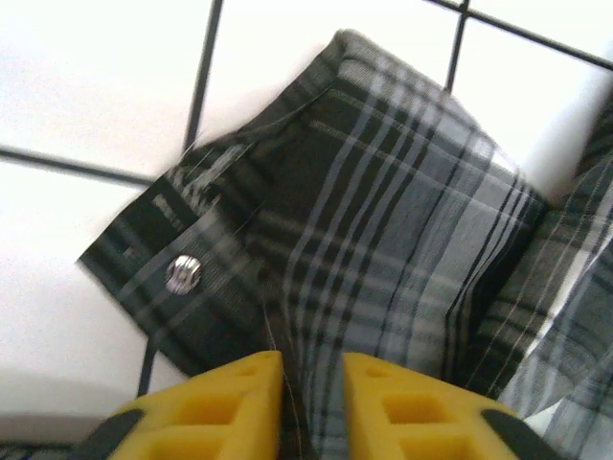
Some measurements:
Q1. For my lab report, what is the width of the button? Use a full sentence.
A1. A gripper closing on the button needs an opening of about 0.013 meters.

